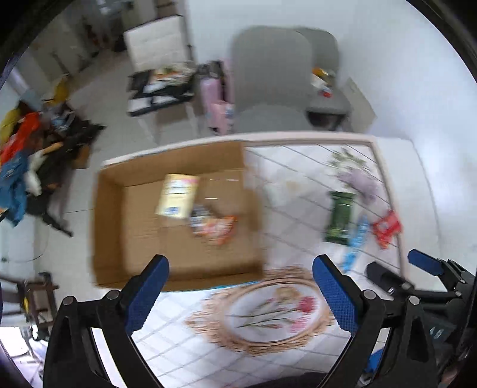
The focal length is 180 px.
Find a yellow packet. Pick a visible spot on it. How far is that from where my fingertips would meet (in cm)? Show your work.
Where the fingertips would meet: at (239, 250), depth ≈ 13.1 cm
Yellow packet: at (177, 195), depth ≈ 36.2 cm
Forward = object depth − fingertip depth = 36.2 − 13.1 = 23.1 cm
Right of the fingertips ≈ -12.8 cm
Down from the fingertips ≈ -5.0 cm
Distance = √(forward² + right² + down²) = √(23.1² + (-12.8)² + (-5.0)²) = 26.9 cm
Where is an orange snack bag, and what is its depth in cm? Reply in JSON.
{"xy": [216, 228], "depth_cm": 34.5}
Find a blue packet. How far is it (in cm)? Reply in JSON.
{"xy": [356, 245], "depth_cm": 36.9}
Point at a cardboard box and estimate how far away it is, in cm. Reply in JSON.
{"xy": [125, 226], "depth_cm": 38.5}
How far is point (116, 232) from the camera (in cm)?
36.5
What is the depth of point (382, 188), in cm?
43.0
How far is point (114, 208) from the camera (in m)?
0.370
